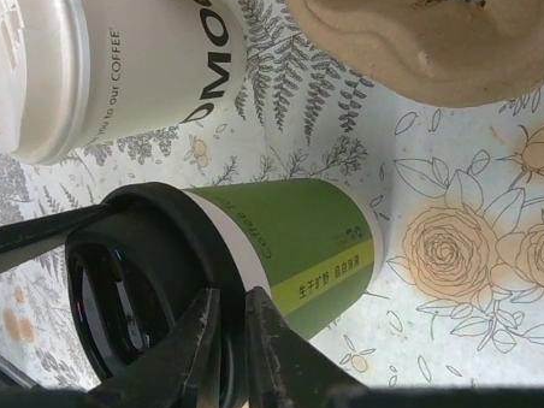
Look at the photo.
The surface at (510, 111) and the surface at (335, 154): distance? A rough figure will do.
8 cm

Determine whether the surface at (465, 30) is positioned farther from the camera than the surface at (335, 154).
no

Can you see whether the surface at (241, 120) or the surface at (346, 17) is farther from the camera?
the surface at (241, 120)

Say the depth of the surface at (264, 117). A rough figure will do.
27 cm

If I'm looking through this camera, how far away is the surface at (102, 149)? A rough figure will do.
38 cm

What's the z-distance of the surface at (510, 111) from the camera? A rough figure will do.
20 cm

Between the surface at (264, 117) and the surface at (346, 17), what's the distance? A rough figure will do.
11 cm

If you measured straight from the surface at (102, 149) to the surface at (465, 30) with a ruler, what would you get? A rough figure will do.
28 cm

